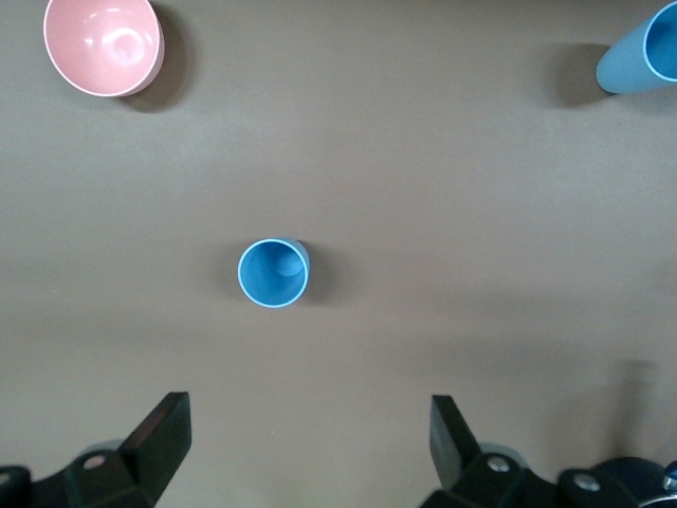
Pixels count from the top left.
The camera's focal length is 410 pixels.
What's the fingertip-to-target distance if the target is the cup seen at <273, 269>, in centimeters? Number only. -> 40.9
